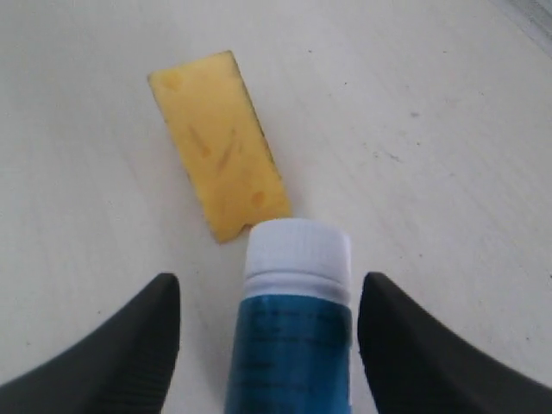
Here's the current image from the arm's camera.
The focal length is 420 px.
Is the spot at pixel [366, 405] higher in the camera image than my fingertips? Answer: No.
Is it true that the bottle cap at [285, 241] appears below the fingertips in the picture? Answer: No.
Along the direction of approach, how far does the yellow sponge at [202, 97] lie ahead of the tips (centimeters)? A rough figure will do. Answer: 6 centimeters more.
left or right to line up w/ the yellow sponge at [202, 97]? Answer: It's left for the yellow sponge at [202, 97].
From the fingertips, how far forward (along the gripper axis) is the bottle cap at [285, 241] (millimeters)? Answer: Roughly 6 millimeters ahead of the tips.
